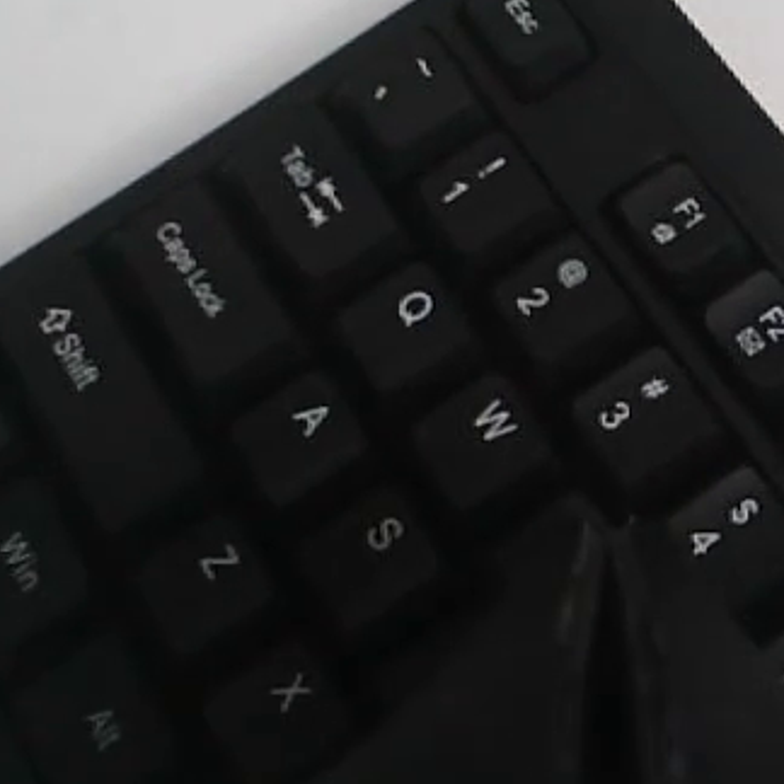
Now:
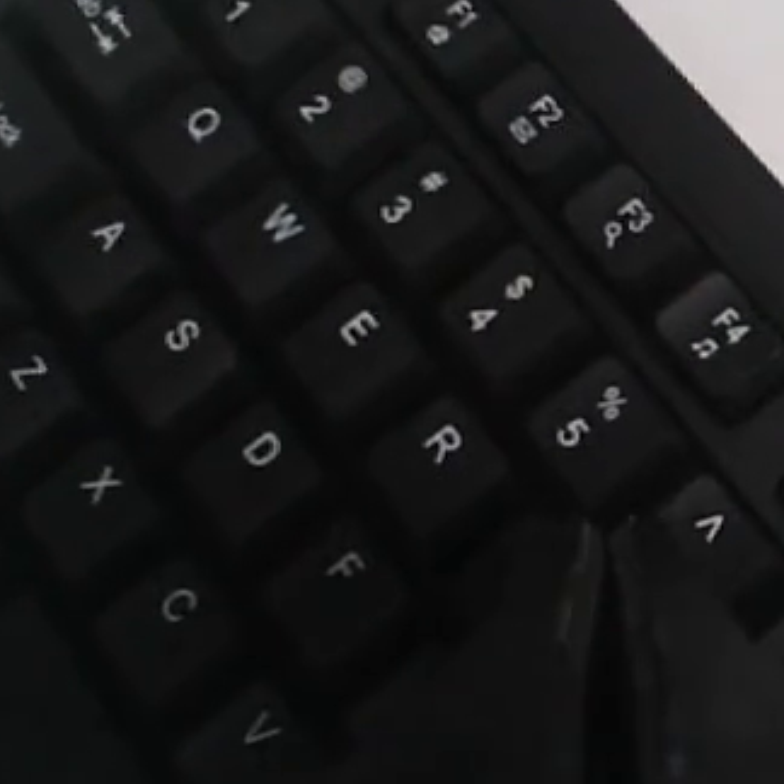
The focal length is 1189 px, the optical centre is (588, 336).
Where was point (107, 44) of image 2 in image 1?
[318, 217]
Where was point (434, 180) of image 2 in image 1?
[656, 387]
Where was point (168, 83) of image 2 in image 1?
[379, 261]
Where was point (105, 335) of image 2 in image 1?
[302, 527]
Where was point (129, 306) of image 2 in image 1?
[329, 497]
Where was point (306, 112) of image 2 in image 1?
[523, 304]
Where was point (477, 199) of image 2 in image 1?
[702, 412]
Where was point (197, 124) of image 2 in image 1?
[408, 308]
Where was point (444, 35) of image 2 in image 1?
[669, 234]
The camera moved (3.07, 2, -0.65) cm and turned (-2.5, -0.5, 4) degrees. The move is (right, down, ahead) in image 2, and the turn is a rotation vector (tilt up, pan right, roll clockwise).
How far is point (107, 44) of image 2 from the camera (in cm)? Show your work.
Same point in image 1: (318, 217)
Lens distortion: small
With the camera's turn undone = (318, 217) rotated by (2.5, 0.5, -4) degrees = (318, 184)
Disparity in x = 318 − 107 = 211 px
Pixels from centre = 318 − 588 = -270 px
Depth = (focal length × move right − pixels from centre × move ahead) ÷ disparity = (1189 × 3.07 − (-270) × (-0.65)) ÷ 211 = (3650.23 − 175.5) ÷ 211 = 3474.73 ÷ 211 = 16.5 cm
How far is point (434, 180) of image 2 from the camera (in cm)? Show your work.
Same point in image 1: (656, 387)
Lens distortion: small
With the camera's turn undone = (656, 387) rotated by (2.5, 0.5, -4) degrees = (668, 330)
Disparity in x = 668 − 434 = 234 px
Pixels from centre = 668 − 588 = 80 px
Depth = (focal length × move right − pixels from centre × move ahead) ÷ disparity = (1189 × 3.07 − 80 × (-0.65)) ÷ 234 = (3650.23 − (-52)) ÷ 234 = 3702.23 ÷ 234 = 15.8 cm
